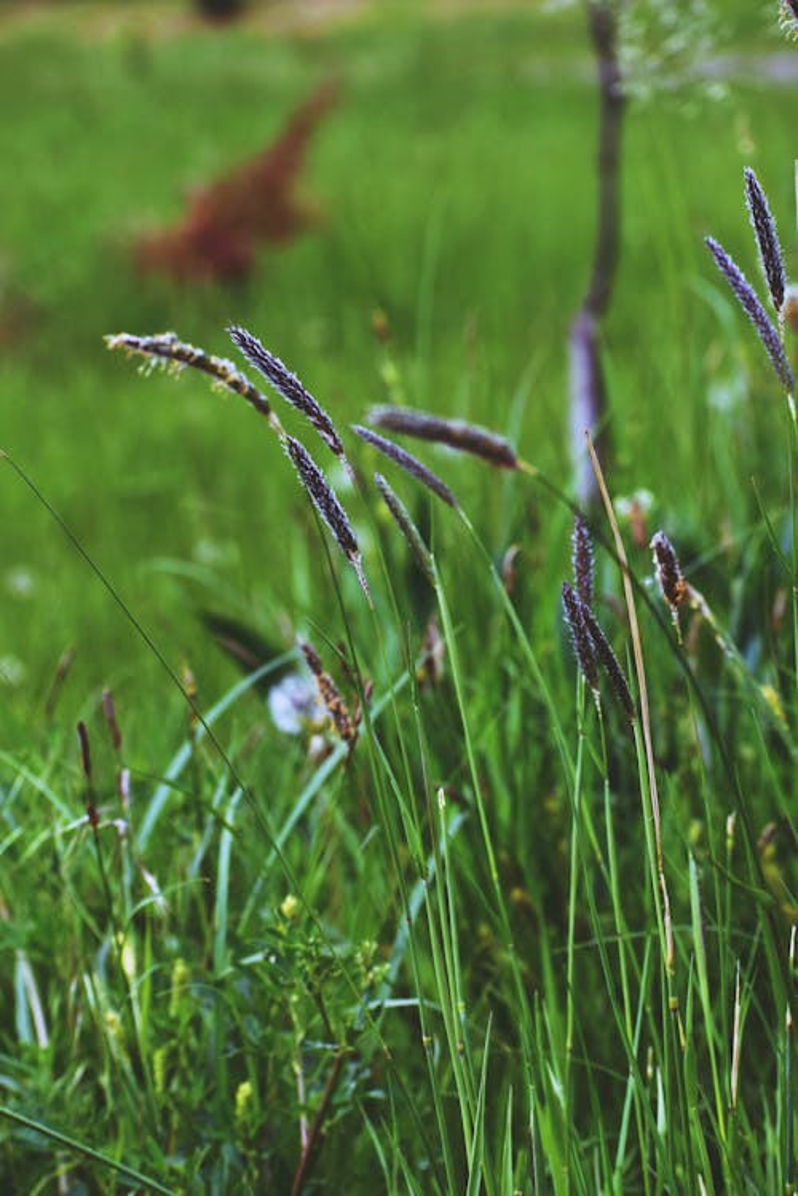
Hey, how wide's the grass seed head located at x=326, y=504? 7 millimetres, roughly.
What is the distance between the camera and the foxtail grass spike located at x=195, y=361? I'd say 635 millimetres.
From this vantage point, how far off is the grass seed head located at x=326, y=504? Estimated at 661 millimetres.
